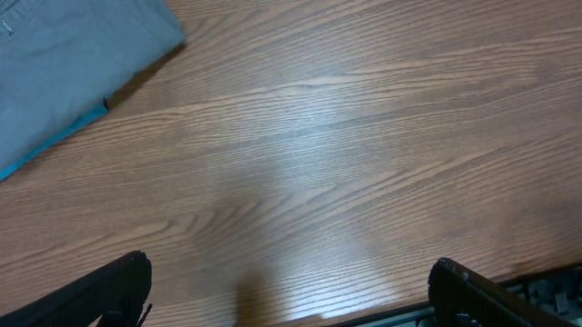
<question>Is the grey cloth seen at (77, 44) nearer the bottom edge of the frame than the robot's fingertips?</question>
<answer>no</answer>
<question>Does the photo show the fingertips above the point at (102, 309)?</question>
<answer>yes</answer>
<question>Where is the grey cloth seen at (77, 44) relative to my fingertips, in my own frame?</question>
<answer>25.8 cm to the left, 4.7 cm up, 30.8 cm forward</answer>
